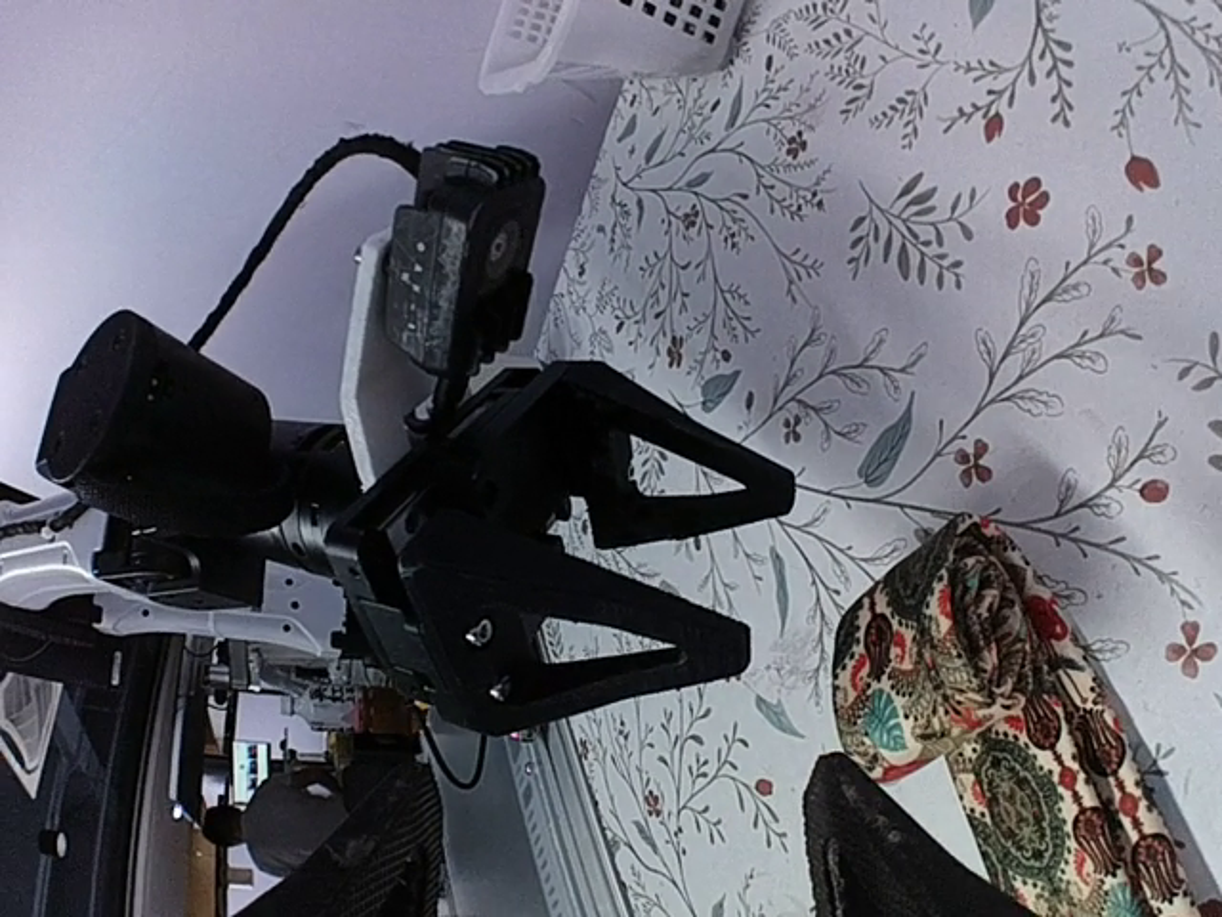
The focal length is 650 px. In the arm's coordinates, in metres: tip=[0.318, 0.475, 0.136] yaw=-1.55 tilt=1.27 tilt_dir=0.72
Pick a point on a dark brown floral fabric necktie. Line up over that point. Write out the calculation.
Dark brown floral fabric necktie: at (965, 669)
Going straight down, the gripper lands at: (935, 736)
Error right in the image ≈ 0.012 m
Error up in the image ≈ 0.014 m
Image right, in the arm's axes = (cos(yaw), sin(yaw)) = (cos(-1.55), sin(-1.55)) = (0.021, -1.000)
Image up, in the arm's axes = (-sin(yaw), cos(yaw)) = (1.000, 0.021)
Move = error right × image right + error up × image up = 0.012 × (0.021, -1.000) + 0.014 × (1.000, 0.021) = (0.014, -0.012) m
Goal = tip + move = (0.318, 0.475) + (0.014, -0.012) = (0.332, 0.463) m
Distance to move = √(0.014² + (-0.012)²) = 0.018 m
Lined up already (within 0.02 m)? 0.018 < 0.02, so yes
